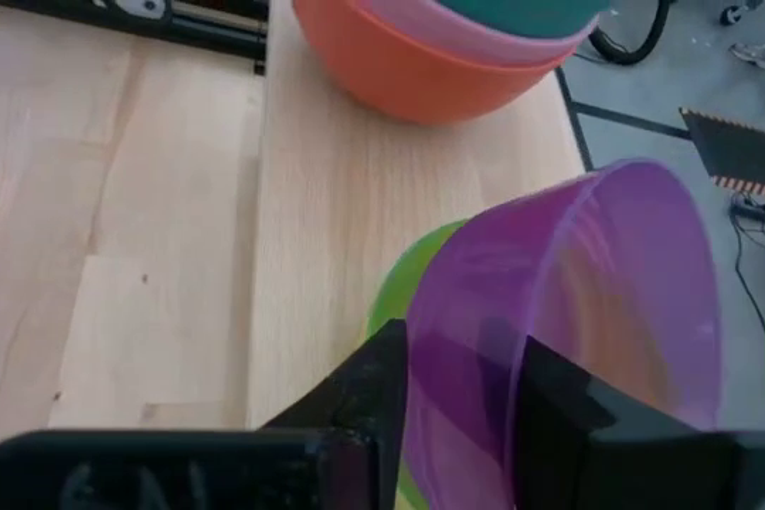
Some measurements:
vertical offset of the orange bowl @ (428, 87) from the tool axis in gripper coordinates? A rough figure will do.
Up: 6 cm
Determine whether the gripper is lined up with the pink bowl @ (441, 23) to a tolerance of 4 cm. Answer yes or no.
No
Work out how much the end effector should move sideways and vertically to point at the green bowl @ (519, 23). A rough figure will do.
Right: 4 cm and up: 8 cm
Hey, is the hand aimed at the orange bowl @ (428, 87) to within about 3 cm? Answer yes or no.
No
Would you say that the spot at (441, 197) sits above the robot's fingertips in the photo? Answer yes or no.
Yes
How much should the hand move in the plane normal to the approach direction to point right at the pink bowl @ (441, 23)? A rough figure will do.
Right: 1 cm and up: 8 cm
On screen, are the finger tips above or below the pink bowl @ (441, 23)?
Below
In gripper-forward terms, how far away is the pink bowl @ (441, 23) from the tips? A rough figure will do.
~9 cm
